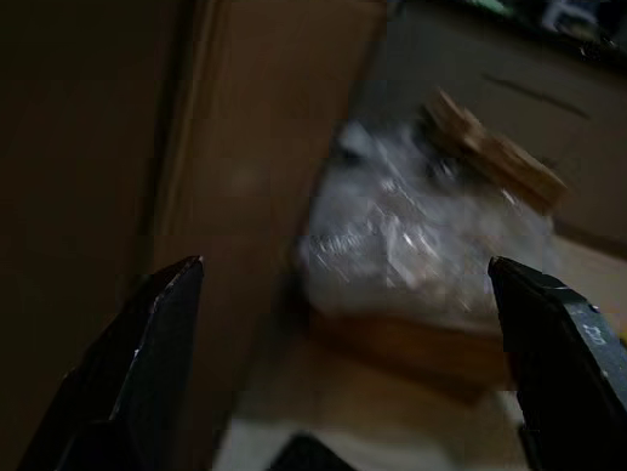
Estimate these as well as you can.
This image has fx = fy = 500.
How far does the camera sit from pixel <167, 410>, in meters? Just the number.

0.086

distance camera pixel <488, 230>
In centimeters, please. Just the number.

101.2

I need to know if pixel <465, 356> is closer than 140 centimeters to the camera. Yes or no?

yes

